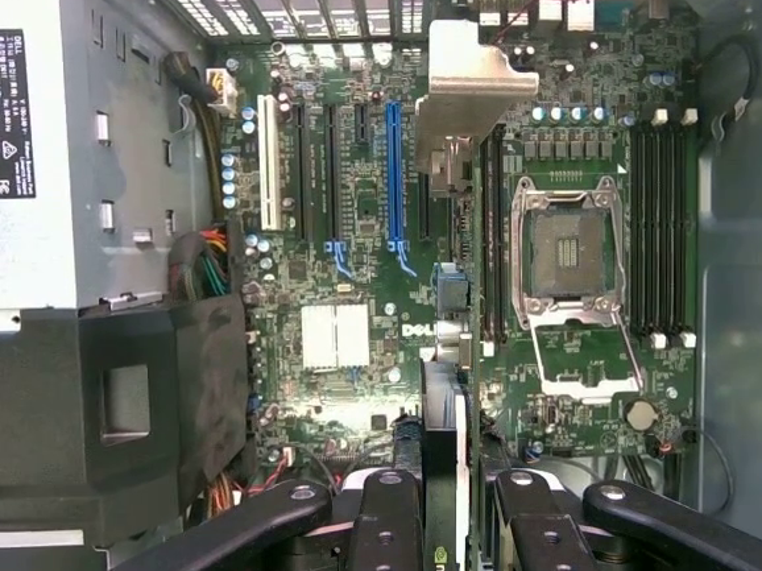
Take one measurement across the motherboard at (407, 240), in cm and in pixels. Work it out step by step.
Real size ≈ 30.5 cm
Edge pixels: (243, 248), (694, 228)
Apparent size = √((694 - 243)² + (248 - 228)²) = 451 px
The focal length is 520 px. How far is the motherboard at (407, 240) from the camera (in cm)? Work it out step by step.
Distance = focal length · real size / apparent size = 520 · 30.5 / 451 = 35.2 cm
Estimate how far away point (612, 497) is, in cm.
9.6
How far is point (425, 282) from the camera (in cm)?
34.9
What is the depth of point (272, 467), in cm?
35.4
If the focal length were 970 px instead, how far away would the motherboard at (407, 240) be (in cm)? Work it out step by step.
Distance = focal length · real size / apparent size = 970 · 30.5 / 451 = 65.6 cm
